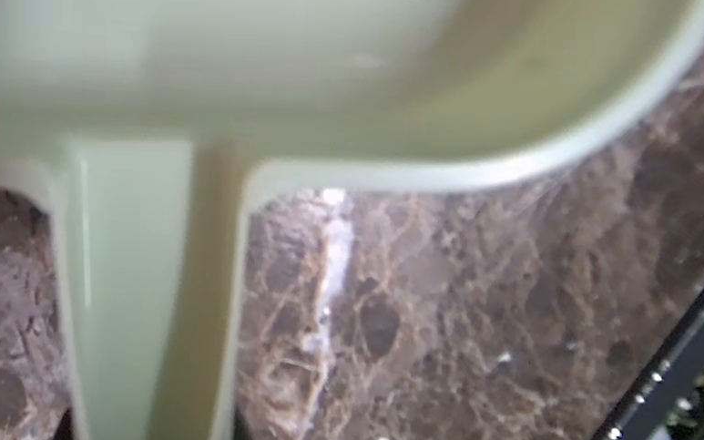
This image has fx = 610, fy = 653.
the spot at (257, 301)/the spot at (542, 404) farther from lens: spot at (542, 404)
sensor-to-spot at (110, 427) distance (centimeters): 7
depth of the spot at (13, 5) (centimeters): 8
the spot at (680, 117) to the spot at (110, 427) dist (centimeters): 11
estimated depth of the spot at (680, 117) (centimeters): 13
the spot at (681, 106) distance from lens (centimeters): 13
